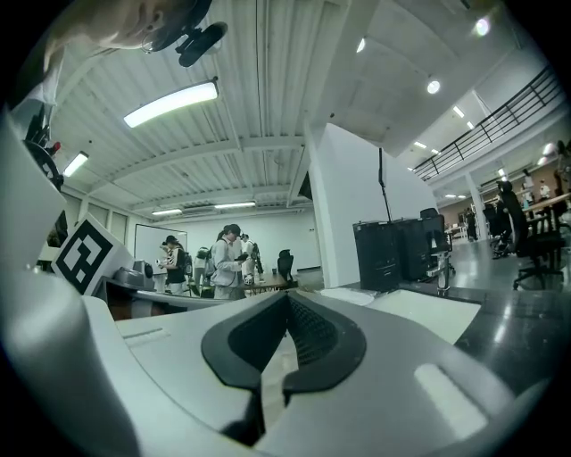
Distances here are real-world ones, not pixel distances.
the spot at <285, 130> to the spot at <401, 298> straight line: 7.6 ft
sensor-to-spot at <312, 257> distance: 15.3 ft
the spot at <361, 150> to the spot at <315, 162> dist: 6.5 ft
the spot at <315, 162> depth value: 4.8 ft
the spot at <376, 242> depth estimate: 4.5 ft
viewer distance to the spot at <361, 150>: 8.4 ft
